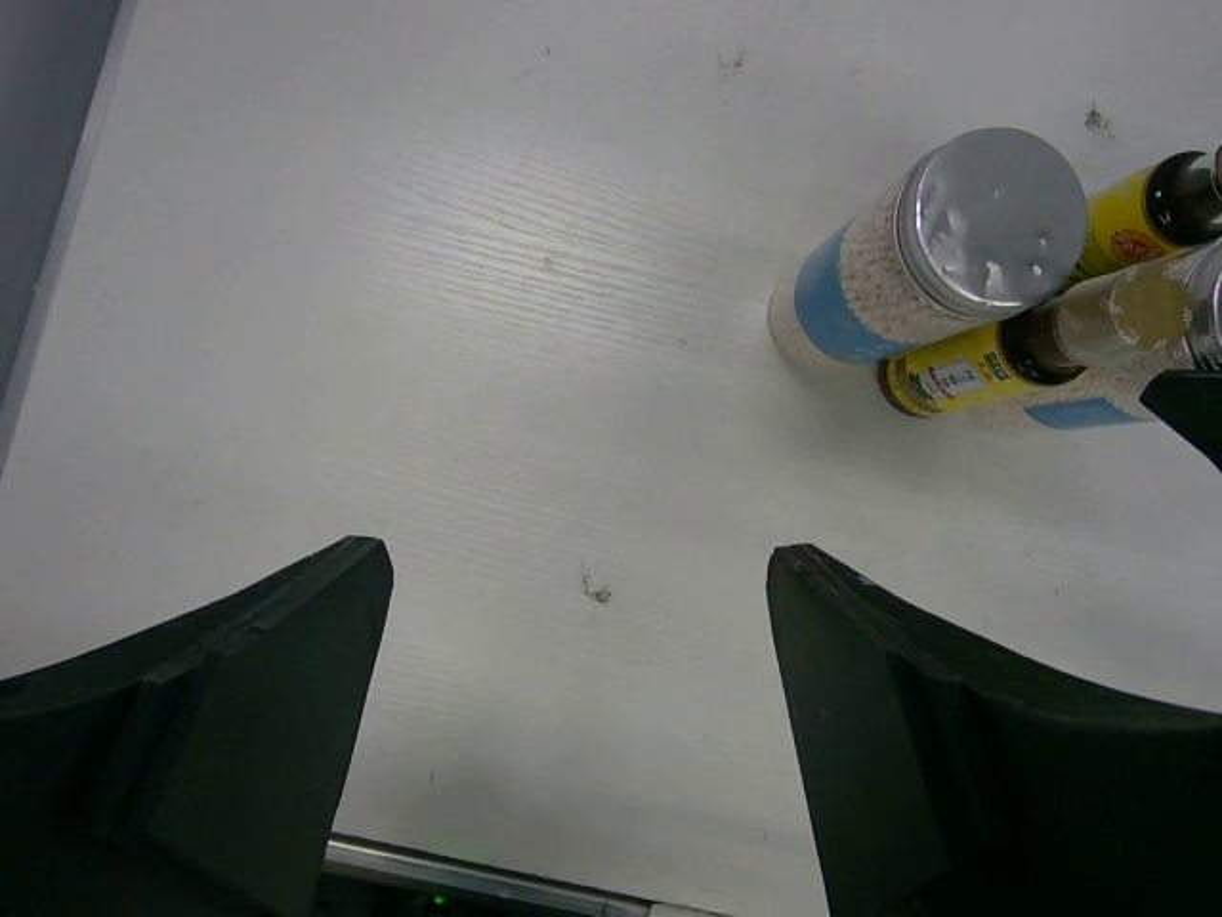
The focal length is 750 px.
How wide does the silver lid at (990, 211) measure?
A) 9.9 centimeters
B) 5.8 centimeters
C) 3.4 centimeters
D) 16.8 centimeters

B

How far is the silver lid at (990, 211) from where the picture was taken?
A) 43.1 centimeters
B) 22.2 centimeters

B

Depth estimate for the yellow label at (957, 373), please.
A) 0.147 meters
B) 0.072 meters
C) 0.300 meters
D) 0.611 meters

C

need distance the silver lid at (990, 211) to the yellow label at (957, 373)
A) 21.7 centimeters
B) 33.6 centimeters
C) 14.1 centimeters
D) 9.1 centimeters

D

